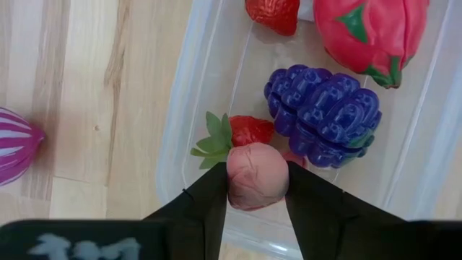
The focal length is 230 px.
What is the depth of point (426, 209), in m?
0.15
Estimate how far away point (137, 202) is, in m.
0.17
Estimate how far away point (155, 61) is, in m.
0.17
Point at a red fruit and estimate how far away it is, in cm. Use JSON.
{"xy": [253, 129], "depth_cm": 13.3}
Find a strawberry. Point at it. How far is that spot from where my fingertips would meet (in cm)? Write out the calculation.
Where the fingertips would meet: at (253, 170), depth ≈ 10.9 cm
Strawberry: at (273, 13), depth ≈ 12.9 cm
Forward = object depth − fingertip depth = 12.9 − 10.9 = 2.0 cm
Right of the fingertips ≈ 1.3 cm
Down from the fingertips ≈ -8.4 cm
Total distance = √(forward² + right² + down²) = √(2.0² + 1.3² + (-8.4)²) = 8.7 cm
